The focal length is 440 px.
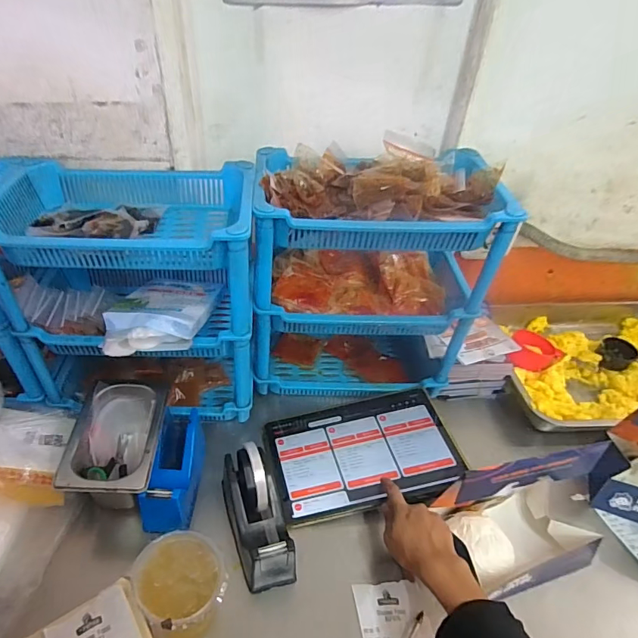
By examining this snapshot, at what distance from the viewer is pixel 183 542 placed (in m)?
0.41

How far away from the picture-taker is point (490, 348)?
28.14 inches

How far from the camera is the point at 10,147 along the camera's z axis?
1.874ft

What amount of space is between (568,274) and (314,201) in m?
0.57

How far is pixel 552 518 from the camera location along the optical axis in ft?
1.93

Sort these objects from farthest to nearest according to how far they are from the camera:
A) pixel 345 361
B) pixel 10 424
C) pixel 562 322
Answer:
pixel 562 322 > pixel 345 361 > pixel 10 424

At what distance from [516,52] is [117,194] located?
553 millimetres

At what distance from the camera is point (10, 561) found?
1.418ft

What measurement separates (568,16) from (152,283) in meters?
0.63

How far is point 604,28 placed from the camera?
0.67m

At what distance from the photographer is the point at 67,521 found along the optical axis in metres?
0.50

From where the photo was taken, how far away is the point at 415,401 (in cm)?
67.5

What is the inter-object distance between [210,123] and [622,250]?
0.70 metres

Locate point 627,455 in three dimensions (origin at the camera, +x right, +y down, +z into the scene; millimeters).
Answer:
(412, 193, 644)

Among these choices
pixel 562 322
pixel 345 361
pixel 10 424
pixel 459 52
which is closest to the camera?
pixel 10 424

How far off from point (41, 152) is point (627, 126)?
81.8cm

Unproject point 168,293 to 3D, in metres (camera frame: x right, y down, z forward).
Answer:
(-0.215, -0.033, 0.608)

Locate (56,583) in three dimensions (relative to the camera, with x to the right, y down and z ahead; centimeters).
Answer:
(-31.2, 31.5, 44.7)

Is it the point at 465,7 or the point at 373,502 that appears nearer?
the point at 373,502

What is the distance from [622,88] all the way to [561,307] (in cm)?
37.3

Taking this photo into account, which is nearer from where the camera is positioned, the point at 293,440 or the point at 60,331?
the point at 60,331

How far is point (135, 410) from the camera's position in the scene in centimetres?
61.9

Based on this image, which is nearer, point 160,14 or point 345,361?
point 160,14
